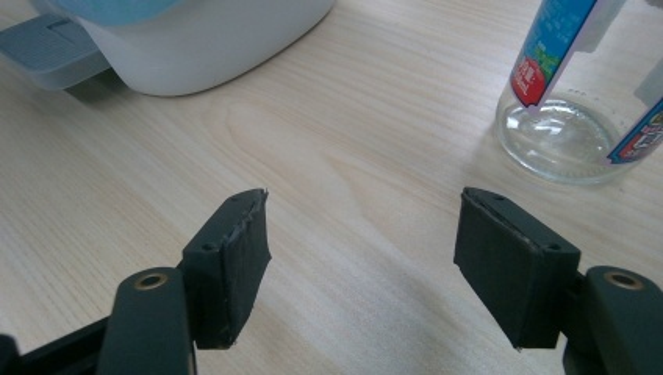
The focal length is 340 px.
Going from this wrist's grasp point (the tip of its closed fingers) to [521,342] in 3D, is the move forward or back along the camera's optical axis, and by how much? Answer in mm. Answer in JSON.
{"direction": "back", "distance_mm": 42}

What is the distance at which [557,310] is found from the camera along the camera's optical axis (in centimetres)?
6.8

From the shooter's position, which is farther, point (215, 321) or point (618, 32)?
point (618, 32)

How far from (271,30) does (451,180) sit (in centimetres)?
13.6

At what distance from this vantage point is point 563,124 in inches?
5.23

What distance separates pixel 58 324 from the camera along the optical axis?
129 mm

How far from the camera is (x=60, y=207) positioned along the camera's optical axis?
0.527 ft

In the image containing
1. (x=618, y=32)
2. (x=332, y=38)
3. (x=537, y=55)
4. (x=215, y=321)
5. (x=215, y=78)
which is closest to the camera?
(x=215, y=321)

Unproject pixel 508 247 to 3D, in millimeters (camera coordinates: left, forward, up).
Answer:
(-39, 73, -13)

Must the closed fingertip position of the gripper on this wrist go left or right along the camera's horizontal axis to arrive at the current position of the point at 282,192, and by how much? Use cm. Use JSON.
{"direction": "left", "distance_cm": 3.1}

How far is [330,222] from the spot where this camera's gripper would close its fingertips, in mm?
38

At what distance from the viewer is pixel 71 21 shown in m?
0.20

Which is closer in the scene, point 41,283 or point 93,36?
point 41,283

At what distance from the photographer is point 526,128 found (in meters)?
0.14

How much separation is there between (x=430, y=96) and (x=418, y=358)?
0.14 metres

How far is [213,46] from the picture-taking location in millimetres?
182

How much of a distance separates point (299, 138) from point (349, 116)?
3.0 cm

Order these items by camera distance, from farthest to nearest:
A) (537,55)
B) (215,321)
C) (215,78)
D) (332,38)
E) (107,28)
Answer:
1. (332,38)
2. (215,78)
3. (107,28)
4. (537,55)
5. (215,321)

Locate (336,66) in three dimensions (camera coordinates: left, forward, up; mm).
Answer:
(-4, 210, 75)

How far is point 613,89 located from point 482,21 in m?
0.14

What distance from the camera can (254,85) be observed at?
7.97 inches

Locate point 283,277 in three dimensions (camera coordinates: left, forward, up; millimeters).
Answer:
(19, 135, -36)

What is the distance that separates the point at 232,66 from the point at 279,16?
1.62 inches

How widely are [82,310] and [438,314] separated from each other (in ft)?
0.45

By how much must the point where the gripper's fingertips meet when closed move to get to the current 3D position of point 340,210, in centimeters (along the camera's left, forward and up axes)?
(0.5, 3.9, -0.4)

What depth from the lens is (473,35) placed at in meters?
0.22

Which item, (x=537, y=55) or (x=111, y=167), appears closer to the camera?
(x=537, y=55)
